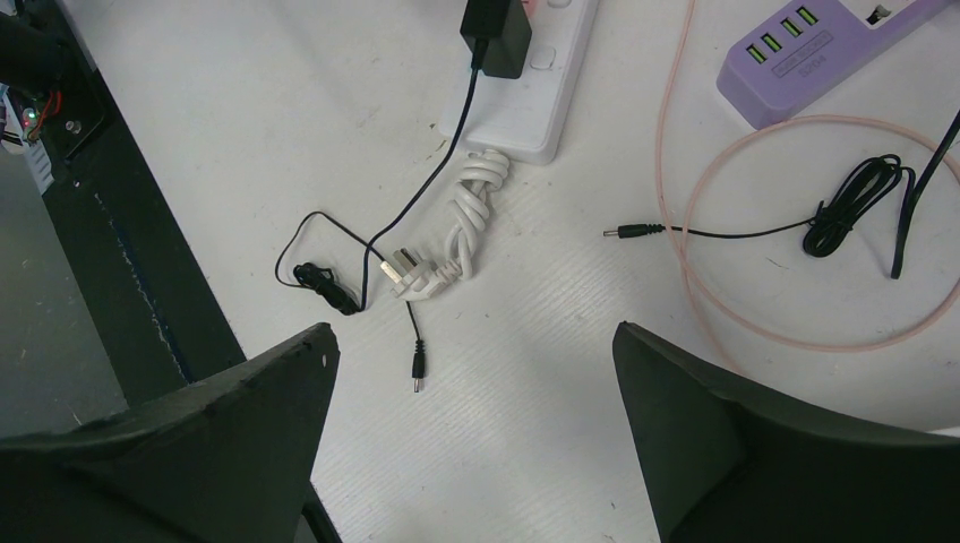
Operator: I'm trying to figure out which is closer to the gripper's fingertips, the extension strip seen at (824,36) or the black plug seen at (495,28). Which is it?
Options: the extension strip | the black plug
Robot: the black plug
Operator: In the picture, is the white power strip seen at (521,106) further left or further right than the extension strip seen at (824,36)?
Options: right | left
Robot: left
